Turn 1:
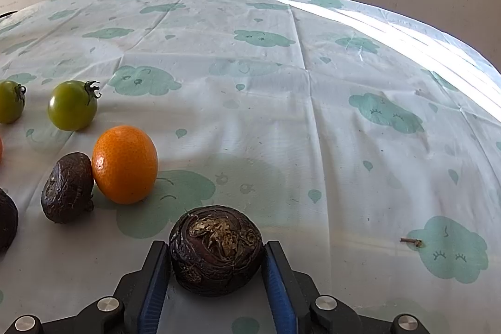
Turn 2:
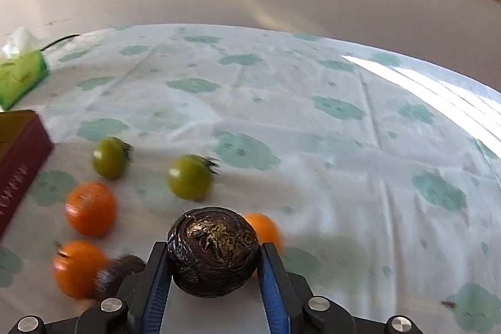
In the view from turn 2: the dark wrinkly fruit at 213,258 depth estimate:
4.1 inches
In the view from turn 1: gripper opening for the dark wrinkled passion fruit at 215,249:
1.5 inches
